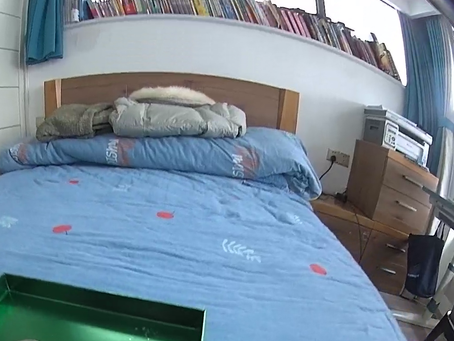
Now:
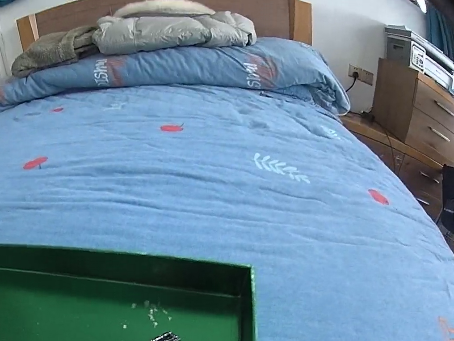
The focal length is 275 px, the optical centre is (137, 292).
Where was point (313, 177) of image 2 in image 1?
[265, 257]
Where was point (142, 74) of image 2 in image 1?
[146, 158]
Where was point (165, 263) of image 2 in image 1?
[155, 304]
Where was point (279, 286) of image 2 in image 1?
[223, 324]
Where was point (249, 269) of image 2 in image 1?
[203, 312]
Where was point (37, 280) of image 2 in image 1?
[73, 309]
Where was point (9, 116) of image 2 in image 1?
[30, 177]
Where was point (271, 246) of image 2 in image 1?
[222, 302]
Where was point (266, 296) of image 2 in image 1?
[214, 329]
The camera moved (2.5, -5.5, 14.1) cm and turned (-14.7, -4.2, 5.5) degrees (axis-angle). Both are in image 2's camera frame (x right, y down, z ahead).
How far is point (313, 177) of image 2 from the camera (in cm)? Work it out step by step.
Same point in image 1: (265, 257)
Lens distortion: too large to triangulate
Depth ≈ 31.6 cm
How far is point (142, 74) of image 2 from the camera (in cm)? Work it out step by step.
Same point in image 1: (146, 158)
Lens distortion: too large to triangulate
Depth ≈ 74.1 cm
